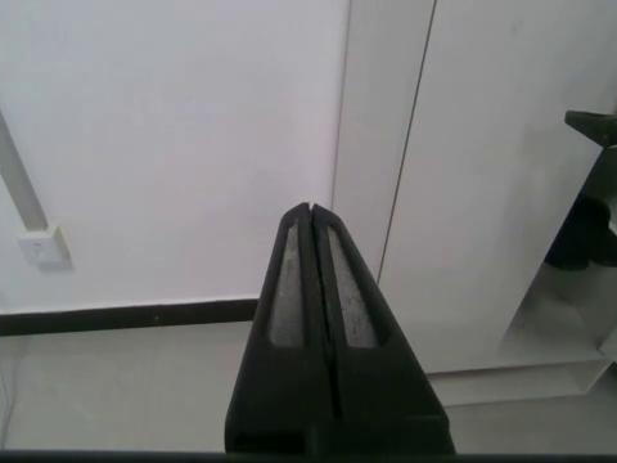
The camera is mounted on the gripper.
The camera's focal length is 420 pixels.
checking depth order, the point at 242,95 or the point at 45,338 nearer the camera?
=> The point at 242,95.
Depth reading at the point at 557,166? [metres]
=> 0.507 meters.
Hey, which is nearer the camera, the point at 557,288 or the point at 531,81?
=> The point at 531,81.
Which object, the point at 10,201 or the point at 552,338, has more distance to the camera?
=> The point at 552,338.
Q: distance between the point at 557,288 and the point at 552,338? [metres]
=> 0.108 meters.
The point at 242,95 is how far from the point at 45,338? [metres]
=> 0.639 meters.
